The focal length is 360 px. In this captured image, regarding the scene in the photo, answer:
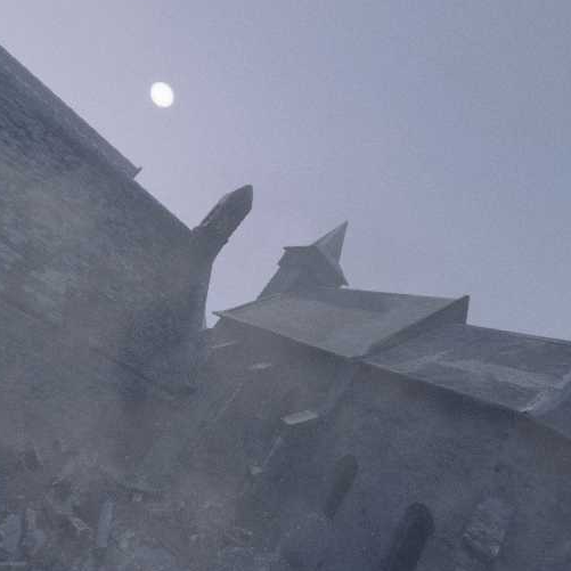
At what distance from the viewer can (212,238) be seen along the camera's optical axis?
1875 centimetres

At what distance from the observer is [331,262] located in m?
28.2

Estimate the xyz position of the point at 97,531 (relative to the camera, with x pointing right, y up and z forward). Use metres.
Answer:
(-3.64, -4.81, 7.14)

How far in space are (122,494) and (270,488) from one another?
479 centimetres

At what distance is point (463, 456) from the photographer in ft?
30.2

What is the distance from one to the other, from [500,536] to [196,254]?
15675 millimetres

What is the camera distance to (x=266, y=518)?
465 inches

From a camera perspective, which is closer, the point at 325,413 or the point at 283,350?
the point at 325,413

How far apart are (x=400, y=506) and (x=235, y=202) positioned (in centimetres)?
1542

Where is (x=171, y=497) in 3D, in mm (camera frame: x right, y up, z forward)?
(-3408, -6431, 10941)

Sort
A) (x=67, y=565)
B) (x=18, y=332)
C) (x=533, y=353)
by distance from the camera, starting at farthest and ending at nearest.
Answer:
(x=533, y=353) > (x=18, y=332) > (x=67, y=565)

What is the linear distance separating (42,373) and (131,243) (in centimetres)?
598

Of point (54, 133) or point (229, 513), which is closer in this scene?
point (229, 513)

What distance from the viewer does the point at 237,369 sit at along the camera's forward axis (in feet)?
62.9

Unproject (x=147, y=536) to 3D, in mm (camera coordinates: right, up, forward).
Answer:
(-3229, -5940, 8538)

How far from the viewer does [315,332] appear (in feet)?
57.5

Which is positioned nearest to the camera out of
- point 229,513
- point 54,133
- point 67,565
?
point 67,565

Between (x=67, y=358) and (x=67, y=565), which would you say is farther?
(x=67, y=358)

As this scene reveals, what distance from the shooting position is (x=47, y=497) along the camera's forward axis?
728 centimetres

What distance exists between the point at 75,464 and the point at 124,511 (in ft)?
5.61

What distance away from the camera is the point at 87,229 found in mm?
13496

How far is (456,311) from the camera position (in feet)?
55.7

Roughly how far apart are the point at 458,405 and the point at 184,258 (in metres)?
12.8
